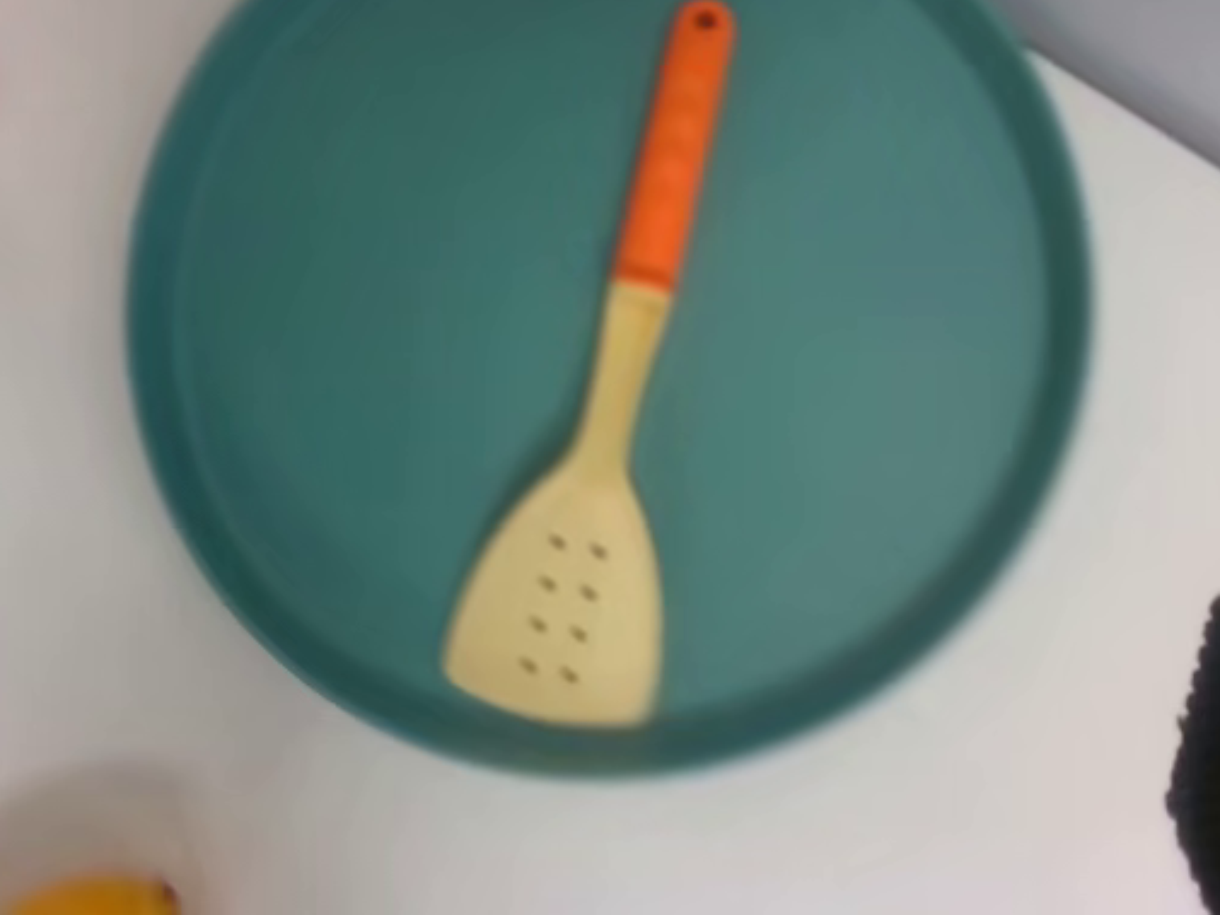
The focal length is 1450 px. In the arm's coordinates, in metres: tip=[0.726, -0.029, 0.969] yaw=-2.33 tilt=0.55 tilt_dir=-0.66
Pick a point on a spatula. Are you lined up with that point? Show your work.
Spatula: at (610, 411)
Where the gripper would land: (618, 628)
Error right in the image ≈ -0.002 m
Error up in the image ≈ 0.050 m
Image right, in the arm's axes = (cos(yaw), sin(yaw)) = (cos(-2.33), sin(-2.33)) = (-0.688, -0.725)
Image up, in the arm's axes = (-sin(yaw), cos(yaw)) = (0.725, -0.688)
Move = error right * image right + error up * image up = -0.002 * (-0.688, -0.725) + 0.050 * (0.725, -0.688) = (0.038, -0.033) m
New position = tip + move = (0.726, -0.029) + (0.038, -0.033) = (0.764, -0.062) m
Distance to move = sqrt(0.038^2 + (-0.033)^2) = 0.050 m
Lined up (within 0.02 m)? 0.050 >= 0.02, so no
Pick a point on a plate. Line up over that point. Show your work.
Plate: at (310, 240)
Where the gripper would land: (618, 628)
Error right in the image ≈ -0.075 m
Error up in the image ≈ 0.093 m
Image right, in the arm's axes = (cos(yaw), sin(yaw)) = (cos(-2.33), sin(-2.33)) = (-0.688, -0.725)
Image up, in the arm's axes = (-sin(yaw), cos(yaw)) = (0.725, -0.688)
Move = error right * image right + error up * image up = -0.075 * (-0.688, -0.725) + 0.093 * (0.725, -0.688) = (0.119, -0.010) m
New position = tip + move = (0.726, -0.029) + (0.119, -0.010) = (0.845, -0.039) m
Distance to move = sqrt(0.119^2 + (-0.010)^2) = 0.119 m
Lined up already (within 0.02 m)? 0.119 >= 0.02, so no
